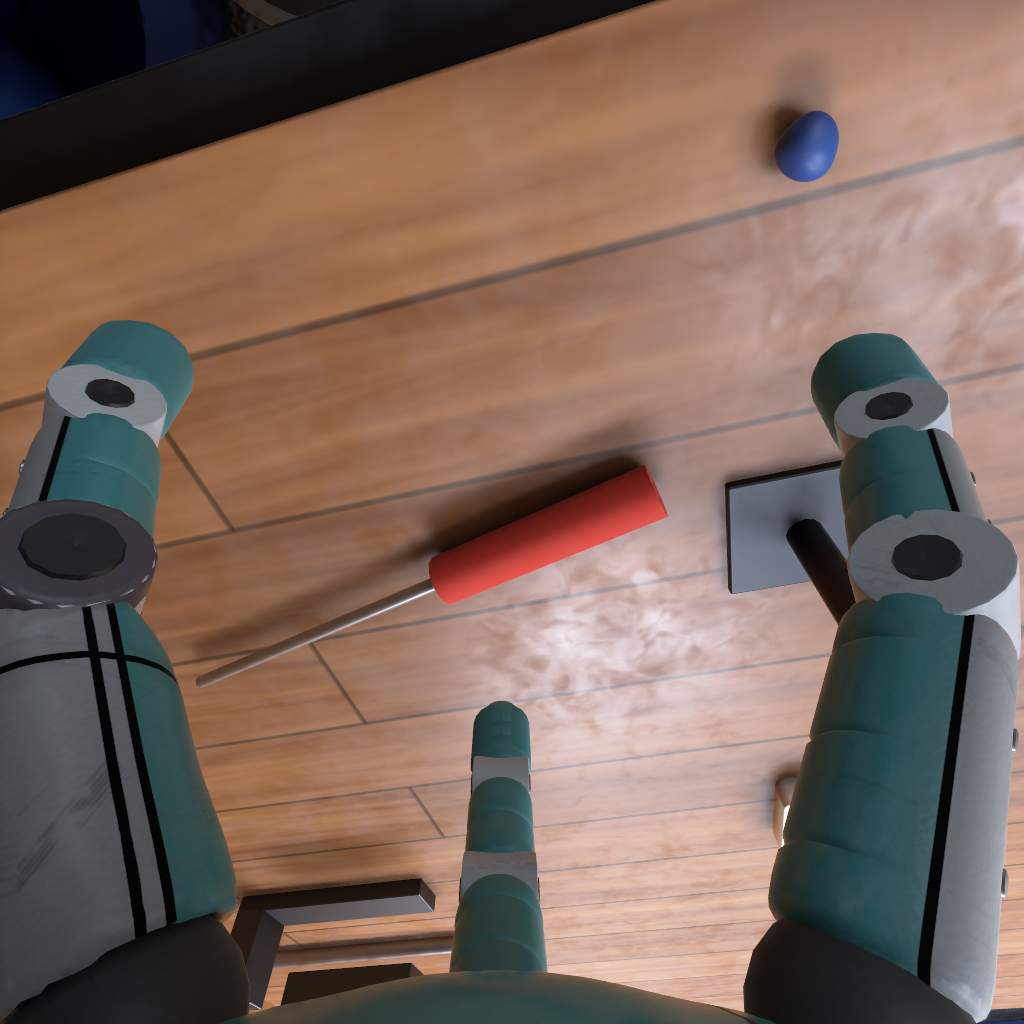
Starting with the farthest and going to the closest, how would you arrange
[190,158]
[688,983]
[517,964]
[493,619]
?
[688,983]
[493,619]
[190,158]
[517,964]

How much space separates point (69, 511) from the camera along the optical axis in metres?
0.062

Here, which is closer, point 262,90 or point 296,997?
point 262,90

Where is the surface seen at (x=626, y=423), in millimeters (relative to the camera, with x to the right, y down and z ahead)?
(70, -54, 352)

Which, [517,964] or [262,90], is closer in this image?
[517,964]

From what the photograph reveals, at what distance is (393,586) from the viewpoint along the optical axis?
0.435 m

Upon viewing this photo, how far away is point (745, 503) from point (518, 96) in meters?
0.265

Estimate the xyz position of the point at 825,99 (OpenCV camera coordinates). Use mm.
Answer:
(140, -184, 255)

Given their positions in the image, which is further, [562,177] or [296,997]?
[296,997]

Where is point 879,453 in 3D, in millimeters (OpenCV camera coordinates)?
(48, -8, 74)

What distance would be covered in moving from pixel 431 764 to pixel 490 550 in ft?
1.047

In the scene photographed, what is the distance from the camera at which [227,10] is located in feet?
3.009

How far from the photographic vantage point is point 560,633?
466 millimetres

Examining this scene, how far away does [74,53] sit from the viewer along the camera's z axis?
945 mm

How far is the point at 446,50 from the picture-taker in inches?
11.50

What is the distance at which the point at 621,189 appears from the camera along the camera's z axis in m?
0.276

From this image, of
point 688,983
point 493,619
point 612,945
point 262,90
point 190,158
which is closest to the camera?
point 190,158

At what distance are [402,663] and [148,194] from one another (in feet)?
1.192

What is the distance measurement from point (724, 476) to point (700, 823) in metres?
0.481

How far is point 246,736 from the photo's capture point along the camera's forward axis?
0.555 m

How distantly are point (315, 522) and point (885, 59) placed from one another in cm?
39.1

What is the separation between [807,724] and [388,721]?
396mm

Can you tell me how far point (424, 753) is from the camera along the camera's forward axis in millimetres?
572
